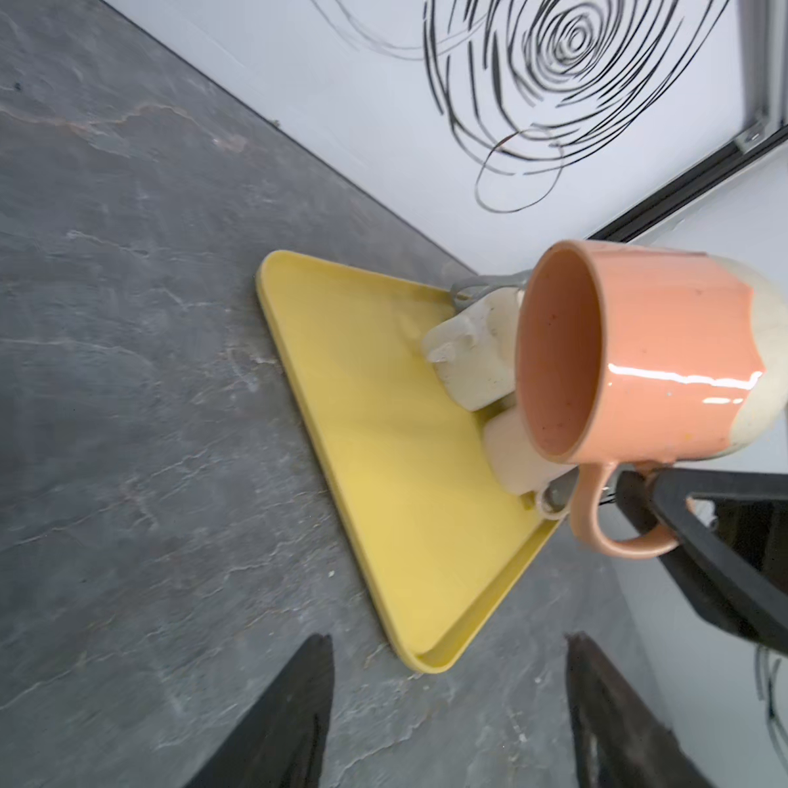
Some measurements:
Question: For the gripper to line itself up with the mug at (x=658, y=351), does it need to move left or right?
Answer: Right

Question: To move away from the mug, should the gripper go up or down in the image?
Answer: Down

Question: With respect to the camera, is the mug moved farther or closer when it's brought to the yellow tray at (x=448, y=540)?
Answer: Farther

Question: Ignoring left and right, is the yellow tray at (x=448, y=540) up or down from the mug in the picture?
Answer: Down

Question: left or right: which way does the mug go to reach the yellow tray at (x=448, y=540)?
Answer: Left

